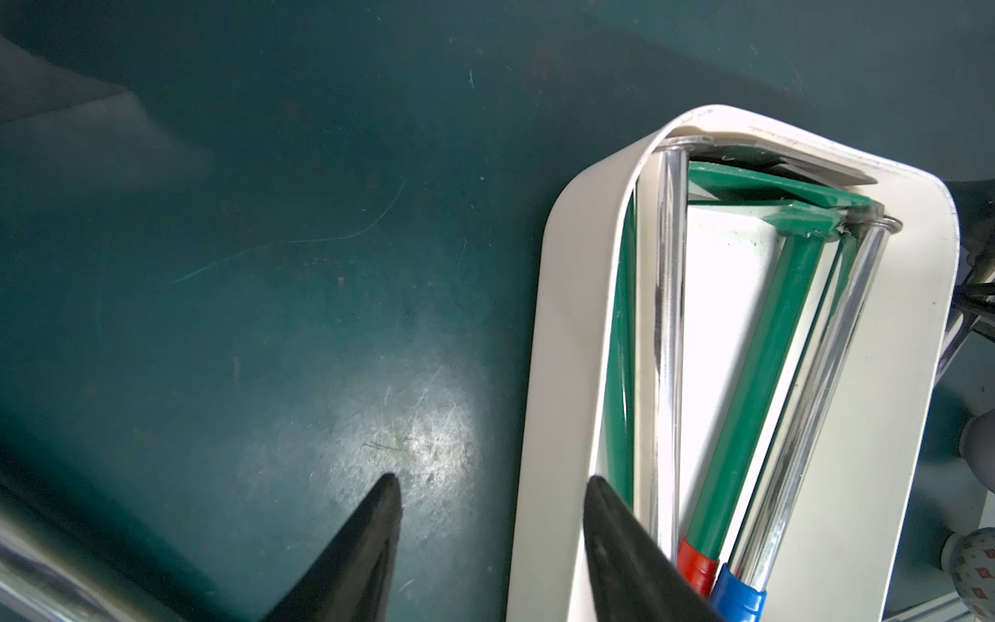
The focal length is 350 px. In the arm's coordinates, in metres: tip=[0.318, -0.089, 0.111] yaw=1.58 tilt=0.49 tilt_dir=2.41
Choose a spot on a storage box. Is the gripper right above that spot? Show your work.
Storage box: at (566, 333)
Where the gripper would land: (429, 381)
Gap right in the image ≈ 0.053 m
Gap up in the image ≈ 0.030 m
Image right, in the arm's axes = (cos(yaw), sin(yaw)) = (cos(1.58), sin(1.58)) = (-0.009, 1.000)
Image up, in the arm's axes = (-sin(yaw), cos(yaw)) = (-1.000, -0.009)
Move = gap right * image right + gap up * image up = 0.053 * (-0.009, 1.000) + 0.030 * (-1.000, -0.009) = (-0.030, 0.053) m
New position = tip + move = (0.318, -0.089) + (-0.030, 0.053) = (0.288, -0.036) m
Distance to move = sqrt((-0.030)^2 + 0.053^2) = 0.061 m
Lined up (within 0.02 m)? 0.061 >= 0.02, so no
